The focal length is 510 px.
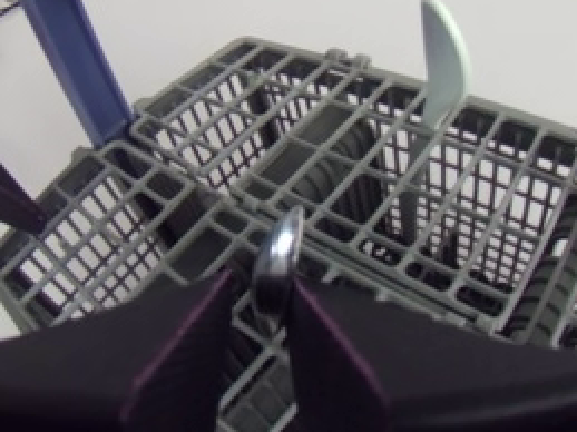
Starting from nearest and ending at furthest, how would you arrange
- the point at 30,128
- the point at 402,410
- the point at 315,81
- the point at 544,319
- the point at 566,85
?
the point at 402,410 < the point at 544,319 < the point at 315,81 < the point at 566,85 < the point at 30,128

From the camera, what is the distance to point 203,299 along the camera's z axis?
78mm

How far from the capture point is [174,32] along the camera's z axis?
1.620 feet

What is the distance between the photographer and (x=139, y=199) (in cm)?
16.3

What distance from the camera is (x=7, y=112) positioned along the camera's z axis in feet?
1.56

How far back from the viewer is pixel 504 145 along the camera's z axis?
0.479 feet

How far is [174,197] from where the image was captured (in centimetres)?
16.4

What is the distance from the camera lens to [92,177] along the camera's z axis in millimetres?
174

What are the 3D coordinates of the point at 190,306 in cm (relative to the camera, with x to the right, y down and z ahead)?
(-1.4, 1.4, 7.4)

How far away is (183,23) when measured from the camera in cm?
50.2

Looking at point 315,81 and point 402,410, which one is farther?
point 315,81

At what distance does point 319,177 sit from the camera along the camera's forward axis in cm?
15.1

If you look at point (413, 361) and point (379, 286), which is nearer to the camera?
point (413, 361)

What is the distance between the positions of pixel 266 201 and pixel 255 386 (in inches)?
2.01

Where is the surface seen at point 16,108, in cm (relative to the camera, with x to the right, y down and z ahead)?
(-29.0, -10.9, 47.8)

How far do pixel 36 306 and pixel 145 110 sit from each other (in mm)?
83

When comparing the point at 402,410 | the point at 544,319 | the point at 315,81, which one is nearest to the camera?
the point at 402,410

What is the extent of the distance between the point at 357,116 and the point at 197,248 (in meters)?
0.07

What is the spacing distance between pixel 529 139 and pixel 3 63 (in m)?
0.64

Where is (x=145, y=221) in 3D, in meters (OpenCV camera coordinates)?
(-0.046, 0.002, 0.161)

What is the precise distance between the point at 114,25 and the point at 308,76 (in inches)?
17.90

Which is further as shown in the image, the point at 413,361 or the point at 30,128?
the point at 30,128

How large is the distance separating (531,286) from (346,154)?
74 millimetres
